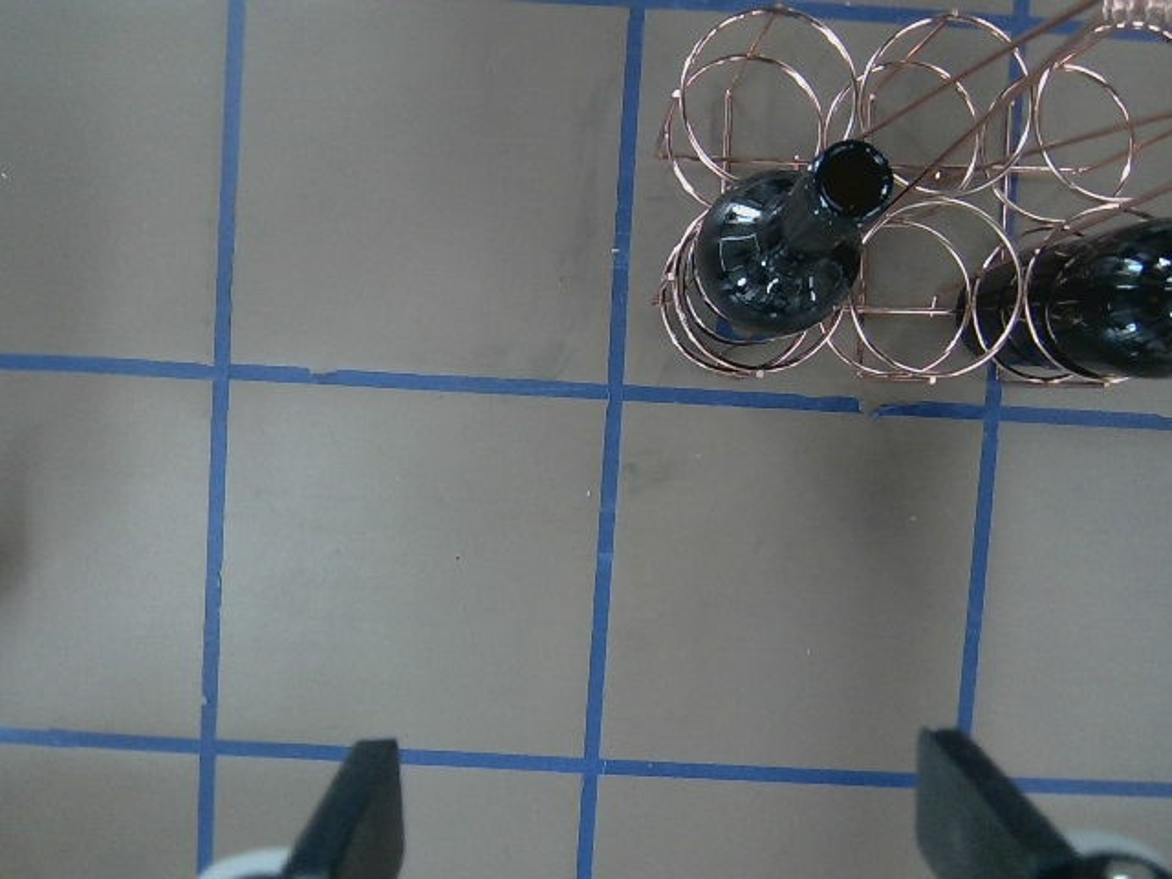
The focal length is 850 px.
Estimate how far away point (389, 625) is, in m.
0.536
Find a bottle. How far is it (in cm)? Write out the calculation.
Location: (779, 242)
Edges: (718, 199), (859, 259)
Size in the image = sqrt((859 - 718)**2 + (259 - 199)**2) = 153 px
Real size ~ 6.6 cm
Distance from the camera = focal length * real size / size in the image = 850 * 6.6 / 153 = 36.7 cm
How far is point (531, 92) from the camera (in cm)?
51.7
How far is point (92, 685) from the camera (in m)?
0.536
